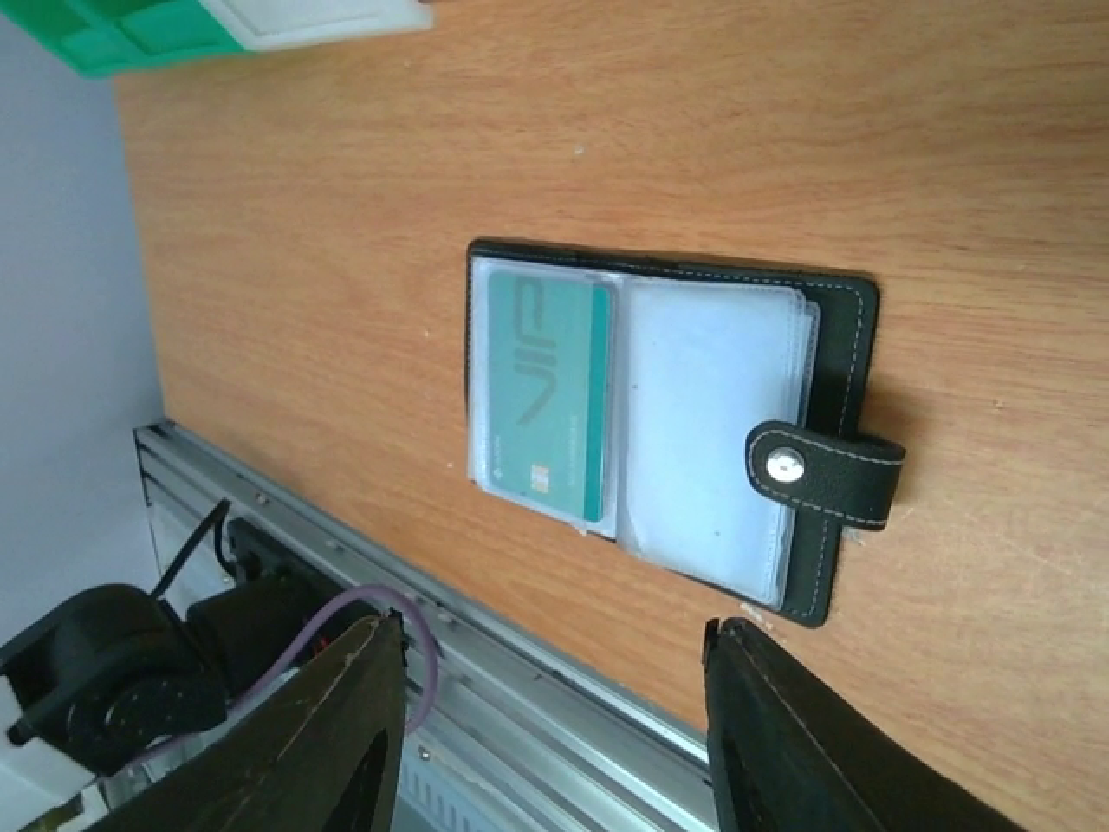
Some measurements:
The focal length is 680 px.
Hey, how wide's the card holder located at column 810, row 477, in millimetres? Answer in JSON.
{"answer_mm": 99}
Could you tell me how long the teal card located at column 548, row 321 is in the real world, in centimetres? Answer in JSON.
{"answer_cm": 8.5}
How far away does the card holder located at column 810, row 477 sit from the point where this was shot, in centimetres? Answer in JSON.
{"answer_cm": 17.2}
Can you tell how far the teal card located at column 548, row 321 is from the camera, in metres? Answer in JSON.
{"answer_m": 0.239}
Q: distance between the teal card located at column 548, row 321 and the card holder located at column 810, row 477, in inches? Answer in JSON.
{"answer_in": 4.2}
